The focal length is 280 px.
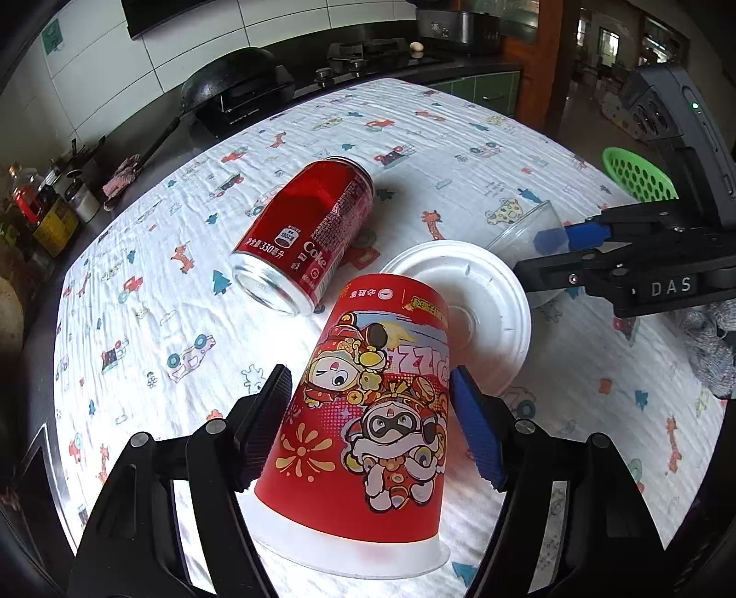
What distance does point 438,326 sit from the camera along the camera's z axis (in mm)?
120

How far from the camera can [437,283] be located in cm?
16.4

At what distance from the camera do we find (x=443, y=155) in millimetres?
285

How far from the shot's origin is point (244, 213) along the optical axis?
26.6cm

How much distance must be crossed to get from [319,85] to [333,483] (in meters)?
0.770

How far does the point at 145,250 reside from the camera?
0.878 feet

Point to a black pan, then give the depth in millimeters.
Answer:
(230, 78), 472 millimeters

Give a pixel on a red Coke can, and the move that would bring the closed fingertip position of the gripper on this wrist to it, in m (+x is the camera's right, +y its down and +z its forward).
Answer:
(308, 235), offset (-0.035, -0.070, 0.028)

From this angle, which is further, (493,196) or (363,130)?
(363,130)

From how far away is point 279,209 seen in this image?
0.165m

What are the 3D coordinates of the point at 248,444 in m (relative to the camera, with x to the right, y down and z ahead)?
(-0.035, 0.043, 0.068)

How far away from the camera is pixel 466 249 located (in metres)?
0.153

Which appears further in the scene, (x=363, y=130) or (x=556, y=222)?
(x=363, y=130)

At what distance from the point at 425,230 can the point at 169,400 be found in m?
0.248

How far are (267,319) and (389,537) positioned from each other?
16.8 cm

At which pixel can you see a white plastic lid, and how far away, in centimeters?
(488, 299), 15.1 centimeters

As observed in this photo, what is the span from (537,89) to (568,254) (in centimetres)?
118.0

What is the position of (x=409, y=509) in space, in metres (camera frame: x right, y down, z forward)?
(0.012, 0.066, 0.069)

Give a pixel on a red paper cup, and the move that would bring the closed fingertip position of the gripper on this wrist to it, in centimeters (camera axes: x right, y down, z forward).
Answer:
[359, 350], offset (-0.4, -1.5, -2.7)

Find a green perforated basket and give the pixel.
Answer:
(637, 173)

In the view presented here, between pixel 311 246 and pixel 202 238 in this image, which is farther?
pixel 202 238

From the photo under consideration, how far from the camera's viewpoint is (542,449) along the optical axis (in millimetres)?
61
